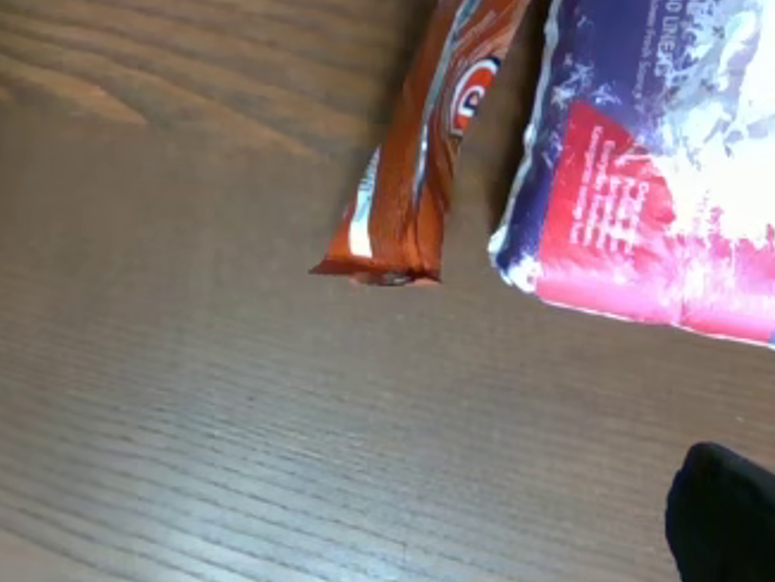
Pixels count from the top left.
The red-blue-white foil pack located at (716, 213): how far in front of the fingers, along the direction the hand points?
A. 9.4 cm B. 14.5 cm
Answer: B. 14.5 cm
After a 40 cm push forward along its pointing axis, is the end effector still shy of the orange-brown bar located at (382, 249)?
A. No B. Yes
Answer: A. No
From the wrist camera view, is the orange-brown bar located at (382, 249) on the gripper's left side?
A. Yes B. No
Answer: B. No
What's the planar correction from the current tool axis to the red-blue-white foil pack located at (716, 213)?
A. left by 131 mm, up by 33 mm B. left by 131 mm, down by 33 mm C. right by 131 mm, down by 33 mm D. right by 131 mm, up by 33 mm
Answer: C. right by 131 mm, down by 33 mm
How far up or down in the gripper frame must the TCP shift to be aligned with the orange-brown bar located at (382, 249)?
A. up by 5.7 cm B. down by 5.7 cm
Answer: B. down by 5.7 cm
